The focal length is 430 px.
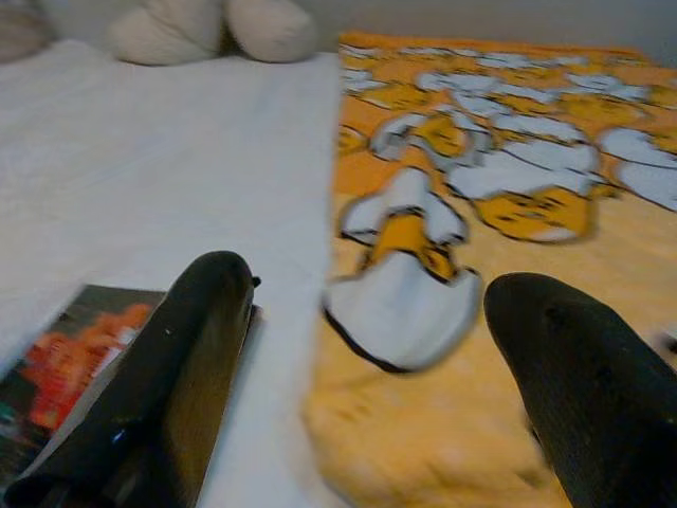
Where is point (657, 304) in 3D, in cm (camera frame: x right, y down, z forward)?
(24.2, 4.0, 32.3)

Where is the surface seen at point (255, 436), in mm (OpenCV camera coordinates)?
(-47, 107, 247)

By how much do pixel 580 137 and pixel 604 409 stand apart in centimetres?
66.0

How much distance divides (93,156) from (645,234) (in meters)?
0.637

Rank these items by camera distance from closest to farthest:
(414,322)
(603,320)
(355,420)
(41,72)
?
(603,320) < (355,420) < (414,322) < (41,72)

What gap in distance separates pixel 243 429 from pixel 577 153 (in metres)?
0.540

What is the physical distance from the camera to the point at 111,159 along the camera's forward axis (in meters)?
0.553

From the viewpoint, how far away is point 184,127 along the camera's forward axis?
646mm

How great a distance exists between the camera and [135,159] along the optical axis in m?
0.554

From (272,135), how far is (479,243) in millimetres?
358

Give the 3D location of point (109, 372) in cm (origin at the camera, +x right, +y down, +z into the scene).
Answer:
(-3.3, 1.8, 6.2)

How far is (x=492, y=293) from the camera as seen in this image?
0.101 meters

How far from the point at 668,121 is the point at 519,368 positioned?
0.789 m

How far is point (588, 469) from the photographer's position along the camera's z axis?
69 millimetres

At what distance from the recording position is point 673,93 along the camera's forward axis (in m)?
0.796

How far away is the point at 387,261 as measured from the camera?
345mm

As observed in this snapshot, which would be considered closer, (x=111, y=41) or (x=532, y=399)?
(x=532, y=399)

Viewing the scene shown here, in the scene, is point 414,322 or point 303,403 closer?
point 303,403

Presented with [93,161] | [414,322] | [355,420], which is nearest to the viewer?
[355,420]

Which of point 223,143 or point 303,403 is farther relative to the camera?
point 223,143

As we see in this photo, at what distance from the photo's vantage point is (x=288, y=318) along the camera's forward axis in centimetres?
32.2

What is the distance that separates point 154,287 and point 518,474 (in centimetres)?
28.7

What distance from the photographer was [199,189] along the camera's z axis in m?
0.489
